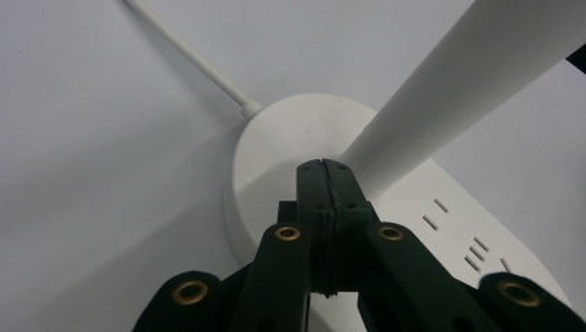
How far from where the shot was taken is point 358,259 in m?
0.075

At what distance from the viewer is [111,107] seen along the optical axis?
141 millimetres

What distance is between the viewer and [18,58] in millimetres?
137

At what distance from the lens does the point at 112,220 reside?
0.385 feet

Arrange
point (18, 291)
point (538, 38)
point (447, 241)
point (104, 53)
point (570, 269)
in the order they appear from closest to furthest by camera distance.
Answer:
point (538, 38) < point (18, 291) < point (447, 241) < point (104, 53) < point (570, 269)

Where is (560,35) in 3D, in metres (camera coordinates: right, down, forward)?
(0.052, -0.025, 0.058)

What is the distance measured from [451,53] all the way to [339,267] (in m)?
0.059

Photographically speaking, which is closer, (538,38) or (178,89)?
(538,38)

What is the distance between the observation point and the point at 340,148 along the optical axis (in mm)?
136

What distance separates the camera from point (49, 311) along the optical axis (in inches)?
3.84

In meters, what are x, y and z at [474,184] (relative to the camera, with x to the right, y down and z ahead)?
(0.125, 0.013, 0.205)

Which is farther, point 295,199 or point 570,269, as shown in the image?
point 570,269

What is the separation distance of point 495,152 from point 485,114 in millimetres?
193

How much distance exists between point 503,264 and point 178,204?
0.486 feet

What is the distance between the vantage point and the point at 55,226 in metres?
0.110

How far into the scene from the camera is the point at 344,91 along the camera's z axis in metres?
0.207

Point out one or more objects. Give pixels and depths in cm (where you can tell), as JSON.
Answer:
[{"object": "post", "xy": [456, 83], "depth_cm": 7.2}, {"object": "white cable", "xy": [187, 53]}]
